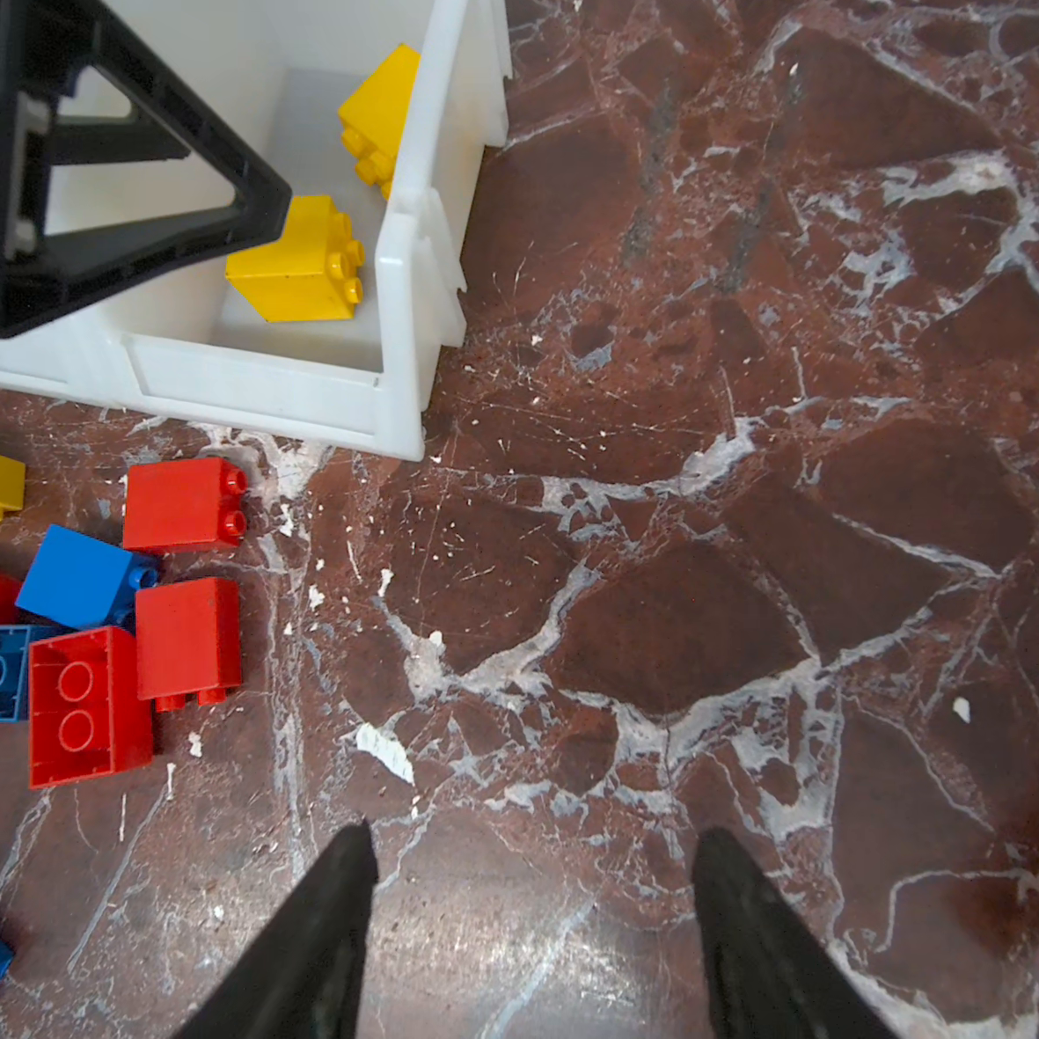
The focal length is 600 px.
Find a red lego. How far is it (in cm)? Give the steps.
Location: (92, 721)
Edges: (68, 635), (97, 776)
Size in the image = √((97 - 68)² + (776 - 635)²) = 144 px
True size ≈ 4.9 cm
Distance = focal length × true size / size in the image = 600 × 4.9 / 144 = 20.4 cm
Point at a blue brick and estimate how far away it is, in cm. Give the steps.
Location: (86, 579)
Edges: (32, 565), (133, 600)
Size in the image = √((133 - 32)² + (600 - 565)²) = 107 px
True size ≈ 4.2 cm
Distance = focal length × true size / size in the image = 600 × 4.2 / 107 = 23.6 cm
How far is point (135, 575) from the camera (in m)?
0.23
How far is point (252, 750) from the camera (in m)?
0.23
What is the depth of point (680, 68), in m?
0.27
